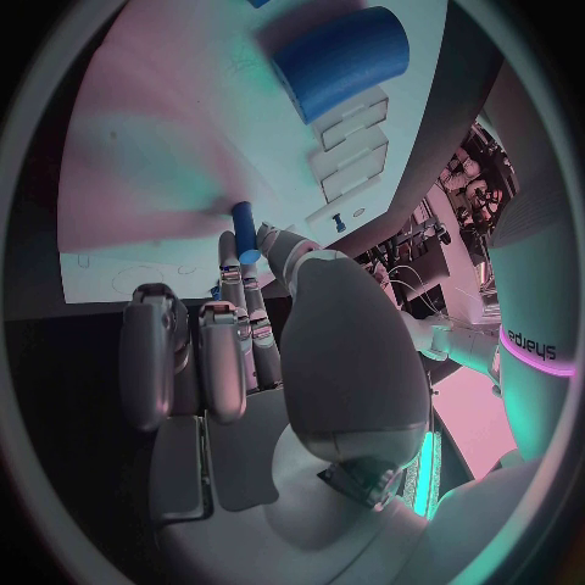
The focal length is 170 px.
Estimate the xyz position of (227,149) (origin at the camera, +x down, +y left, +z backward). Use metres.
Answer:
(-0.074, 0.039, -0.086)

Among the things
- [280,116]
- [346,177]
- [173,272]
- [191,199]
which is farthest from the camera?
[173,272]

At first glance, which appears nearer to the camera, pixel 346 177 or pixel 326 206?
pixel 346 177

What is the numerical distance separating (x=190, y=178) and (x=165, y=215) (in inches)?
1.38

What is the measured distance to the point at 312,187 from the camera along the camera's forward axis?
0.157 metres

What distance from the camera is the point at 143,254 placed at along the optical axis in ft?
0.395

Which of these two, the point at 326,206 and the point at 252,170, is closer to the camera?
the point at 252,170

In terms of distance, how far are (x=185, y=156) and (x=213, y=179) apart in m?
0.027

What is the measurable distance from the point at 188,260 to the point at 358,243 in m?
0.469

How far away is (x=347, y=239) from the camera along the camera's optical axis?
401mm

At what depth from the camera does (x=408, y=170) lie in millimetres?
202

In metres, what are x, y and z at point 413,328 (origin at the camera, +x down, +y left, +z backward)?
(0.082, -0.351, -0.375)

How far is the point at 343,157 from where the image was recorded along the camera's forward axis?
11.1 cm

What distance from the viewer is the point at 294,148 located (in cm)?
10.7

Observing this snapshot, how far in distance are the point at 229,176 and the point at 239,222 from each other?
30mm

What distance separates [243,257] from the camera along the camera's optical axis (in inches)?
4.63

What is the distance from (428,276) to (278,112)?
1.693 m

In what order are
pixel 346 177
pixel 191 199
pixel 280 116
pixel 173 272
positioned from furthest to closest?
pixel 173 272 > pixel 346 177 > pixel 191 199 > pixel 280 116

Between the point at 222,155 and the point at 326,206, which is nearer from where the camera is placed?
the point at 222,155

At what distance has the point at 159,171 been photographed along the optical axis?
0.238ft

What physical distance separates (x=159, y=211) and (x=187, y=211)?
2.3 centimetres

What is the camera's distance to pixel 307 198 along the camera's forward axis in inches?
6.74

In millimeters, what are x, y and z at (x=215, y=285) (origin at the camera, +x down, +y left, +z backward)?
(-9, 126, -269)
